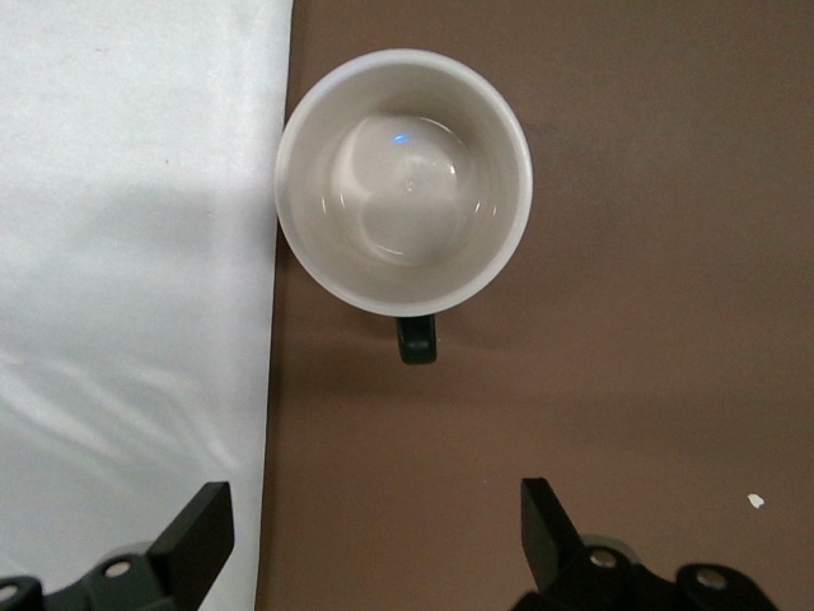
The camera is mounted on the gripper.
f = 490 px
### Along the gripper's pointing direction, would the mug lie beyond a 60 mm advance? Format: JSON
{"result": true}

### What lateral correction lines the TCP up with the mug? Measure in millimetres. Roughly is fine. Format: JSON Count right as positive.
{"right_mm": 8}

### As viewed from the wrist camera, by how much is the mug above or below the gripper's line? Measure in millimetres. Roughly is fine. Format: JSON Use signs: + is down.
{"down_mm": -119}

